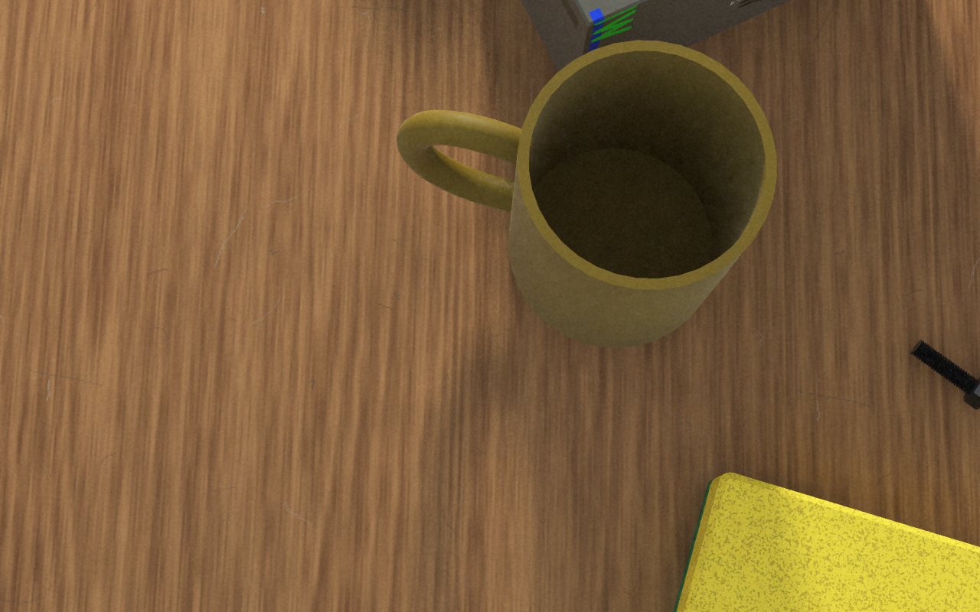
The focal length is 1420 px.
Prompt: Guess how far the point at [548, 286] is from the lens. Roughly is fine.
Response: Roughly 411 millimetres.

Prompt: Please compute the straight-line distance between the mug located at [617, 186] and the bolt located at [949, 372]. Roughly is fine.
Response: Roughly 121 millimetres.

Prompt: Checking: how far is the point at [977, 357] from the point at [748, 509]? Roughly is fine.
Response: Roughly 98 millimetres.

Prompt: Figure out whether the point at [679, 94] or the point at [385, 151] is nearer the camera.
Response: The point at [679, 94].

Prompt: Tell me the distance from the camera to the mug located at [617, 186]. Roughly is fine.
Response: Roughly 462 millimetres.

